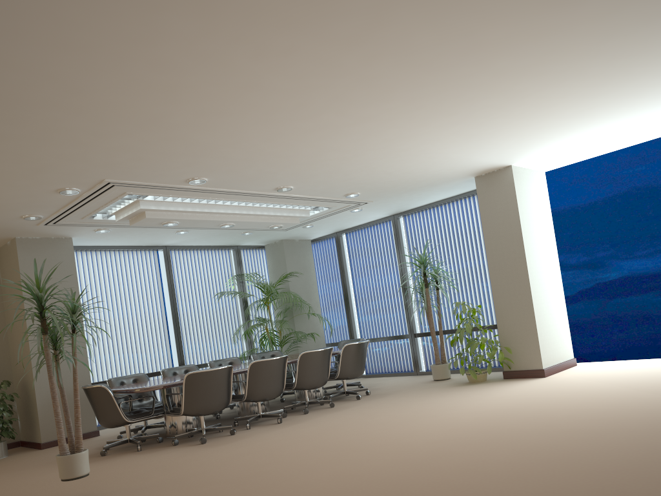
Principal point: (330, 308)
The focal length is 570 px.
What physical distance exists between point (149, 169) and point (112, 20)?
282 cm

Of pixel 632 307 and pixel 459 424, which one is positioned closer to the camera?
pixel 459 424

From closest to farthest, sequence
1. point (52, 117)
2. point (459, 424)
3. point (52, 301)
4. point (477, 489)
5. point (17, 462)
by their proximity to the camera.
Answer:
point (477, 489) → point (52, 117) → point (459, 424) → point (17, 462) → point (52, 301)

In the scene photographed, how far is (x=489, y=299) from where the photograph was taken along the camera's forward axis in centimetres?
961

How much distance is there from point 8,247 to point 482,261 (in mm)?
7437

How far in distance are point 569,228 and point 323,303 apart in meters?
24.2

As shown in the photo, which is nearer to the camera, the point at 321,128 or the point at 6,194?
the point at 321,128

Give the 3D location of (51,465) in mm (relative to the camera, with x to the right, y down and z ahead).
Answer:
(-3266, 1833, 6660)

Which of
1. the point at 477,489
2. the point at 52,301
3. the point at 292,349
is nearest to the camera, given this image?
the point at 477,489

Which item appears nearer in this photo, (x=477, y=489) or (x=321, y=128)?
(x=477, y=489)

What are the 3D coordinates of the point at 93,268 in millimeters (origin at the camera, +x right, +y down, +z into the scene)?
(-4031, -683, 9671)

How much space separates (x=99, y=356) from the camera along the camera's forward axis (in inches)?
375

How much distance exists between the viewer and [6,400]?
863 centimetres

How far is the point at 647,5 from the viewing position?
396cm

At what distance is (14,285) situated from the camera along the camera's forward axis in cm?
833

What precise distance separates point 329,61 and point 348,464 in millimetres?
3128

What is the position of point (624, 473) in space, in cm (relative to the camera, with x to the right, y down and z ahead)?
(180, 101, 349)

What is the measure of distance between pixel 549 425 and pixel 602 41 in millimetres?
3177

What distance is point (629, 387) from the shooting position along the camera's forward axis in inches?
249

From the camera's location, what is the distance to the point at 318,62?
4117 mm

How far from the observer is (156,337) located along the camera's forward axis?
407 inches

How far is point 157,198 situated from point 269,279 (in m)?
5.16

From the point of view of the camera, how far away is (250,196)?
7.69 meters
